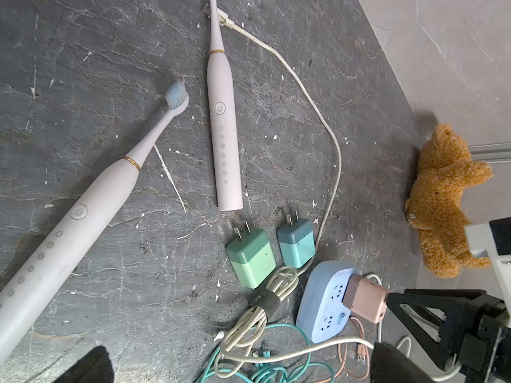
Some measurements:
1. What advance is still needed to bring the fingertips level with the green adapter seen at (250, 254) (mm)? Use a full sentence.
The remaining forward travel before the fingers are even with the green adapter seen at (250, 254) is 156 millimeters.
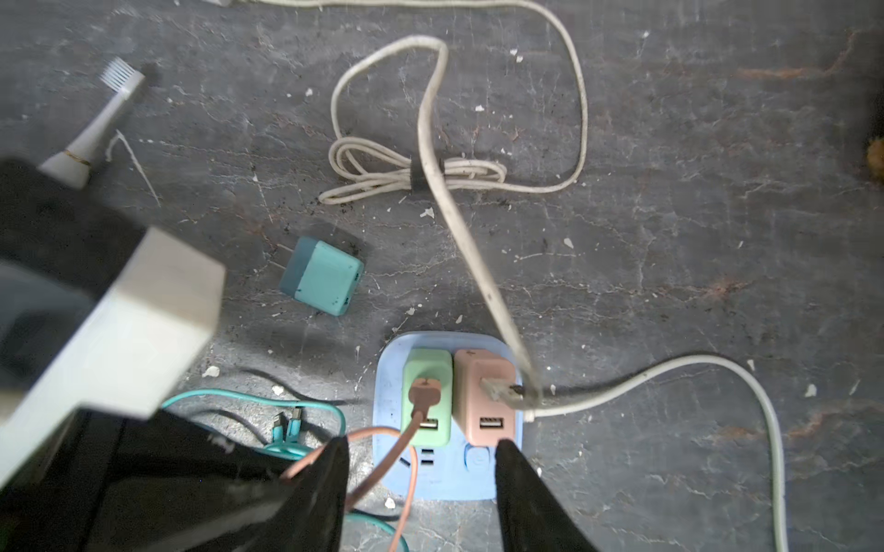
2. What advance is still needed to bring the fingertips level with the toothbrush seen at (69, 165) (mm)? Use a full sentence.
The remaining forward travel before the fingers are even with the toothbrush seen at (69, 165) is 179 millimeters.
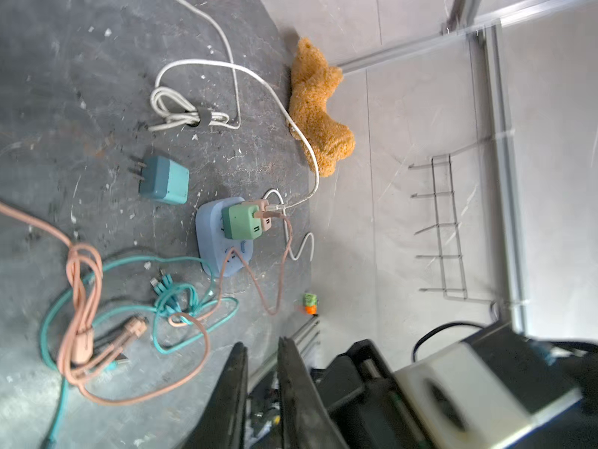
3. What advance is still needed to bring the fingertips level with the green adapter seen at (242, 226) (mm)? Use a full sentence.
The remaining forward travel before the fingers are even with the green adapter seen at (242, 226) is 216 millimeters.
